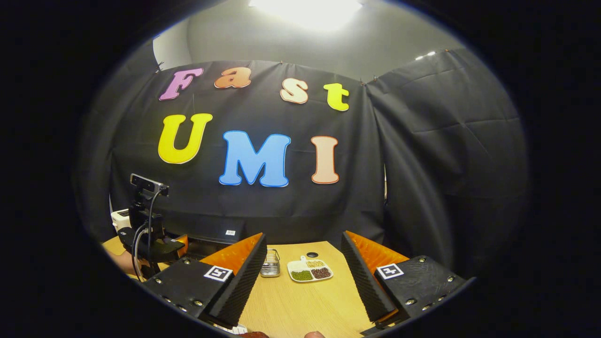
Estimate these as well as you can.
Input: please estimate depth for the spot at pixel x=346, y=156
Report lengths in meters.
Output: 0.841 m.
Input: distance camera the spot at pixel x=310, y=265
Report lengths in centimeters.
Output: Close to 46.5 cm.
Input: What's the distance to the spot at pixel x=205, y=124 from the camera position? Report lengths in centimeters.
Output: About 62.3 cm.
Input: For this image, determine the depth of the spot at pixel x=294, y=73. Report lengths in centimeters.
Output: That's 82.8 cm.
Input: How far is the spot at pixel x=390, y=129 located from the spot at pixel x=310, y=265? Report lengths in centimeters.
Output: Straight line: 96.2 cm.
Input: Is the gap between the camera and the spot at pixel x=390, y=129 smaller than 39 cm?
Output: no
